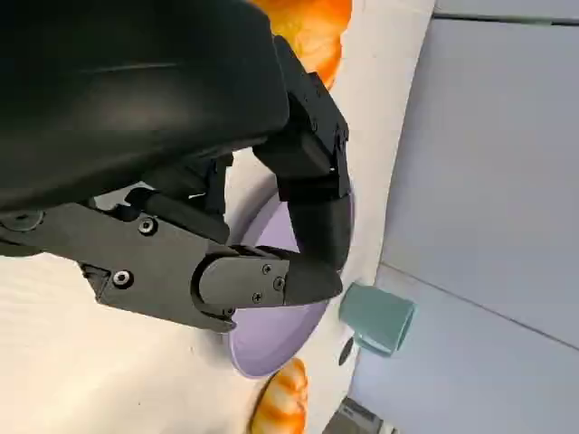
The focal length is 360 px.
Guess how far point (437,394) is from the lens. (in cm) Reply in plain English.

The camera is separated from point (437,394) by 62.5 cm.

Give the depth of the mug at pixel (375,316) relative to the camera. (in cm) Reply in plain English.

From where the picture was taken, the mug at pixel (375,316) is about 48.8 cm away.

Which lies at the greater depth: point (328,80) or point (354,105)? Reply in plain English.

Comparing point (328,80) with point (354,105), the object at greater depth is point (354,105).

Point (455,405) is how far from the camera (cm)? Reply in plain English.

From where the picture was taken, point (455,405) is about 61.0 cm away.

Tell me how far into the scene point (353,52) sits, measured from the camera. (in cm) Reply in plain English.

The range from the camera to point (353,52) is 31.6 cm.

